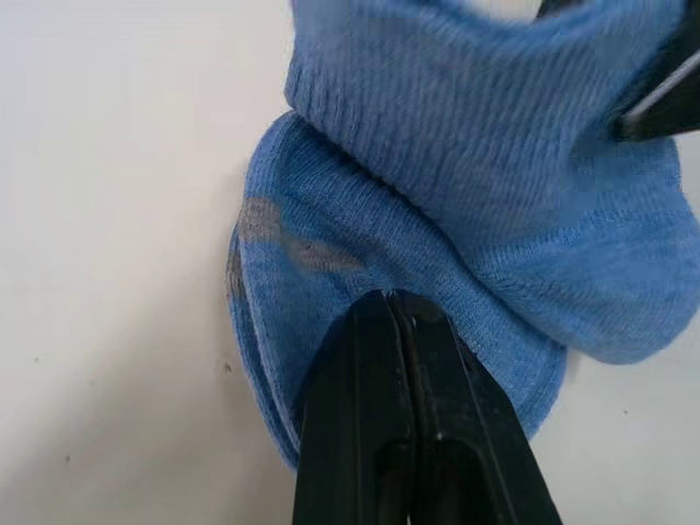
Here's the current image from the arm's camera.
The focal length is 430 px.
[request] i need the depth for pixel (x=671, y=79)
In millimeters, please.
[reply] Approximately 75 mm.
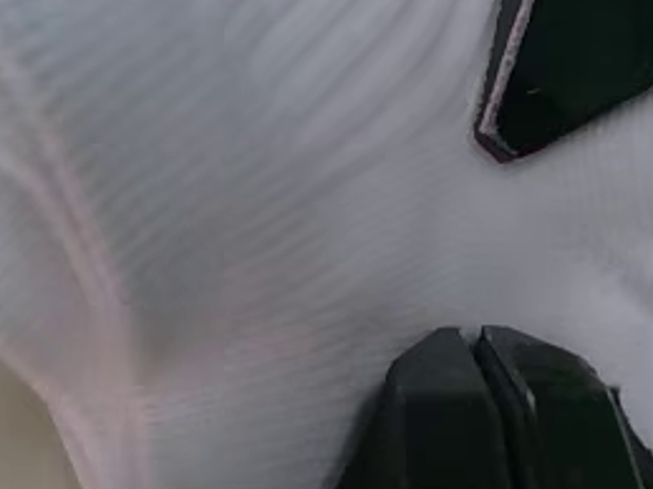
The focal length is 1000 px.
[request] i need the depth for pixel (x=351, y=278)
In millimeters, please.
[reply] Approximately 95 mm.
